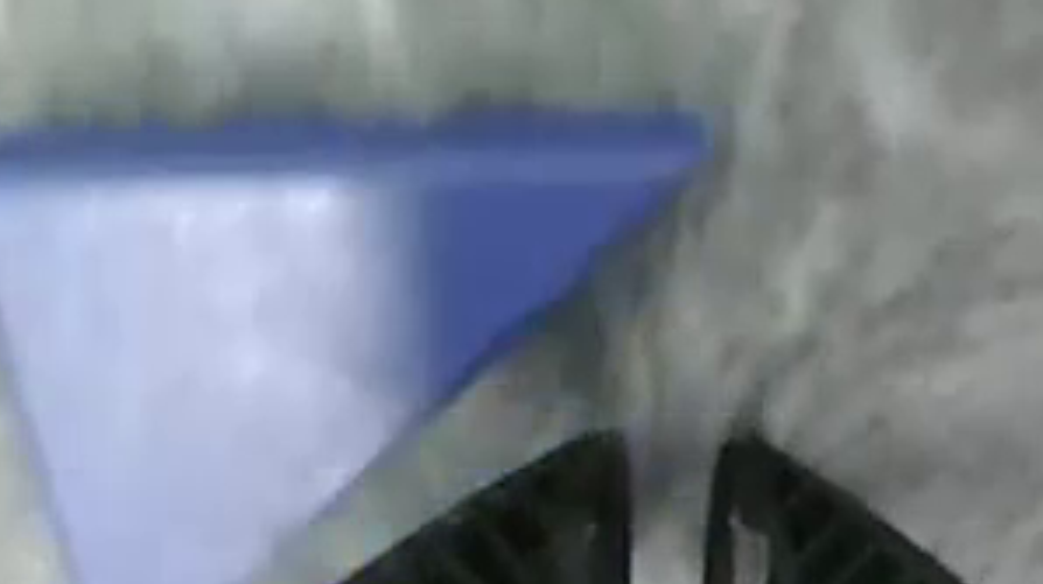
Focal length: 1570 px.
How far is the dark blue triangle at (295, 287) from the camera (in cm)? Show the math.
True span ≈ 2.7 cm
Edge pixels: (146, 122), (419, 423)
Apparent span = √((419 − 146)² + (423 − 122)²) = 406 px
Depth = focal length × true span / apparent span = 1570 × 2.7 / 406 = 10.4 cm
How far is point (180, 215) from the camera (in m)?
0.103
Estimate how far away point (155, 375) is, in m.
0.108
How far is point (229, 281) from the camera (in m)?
0.104
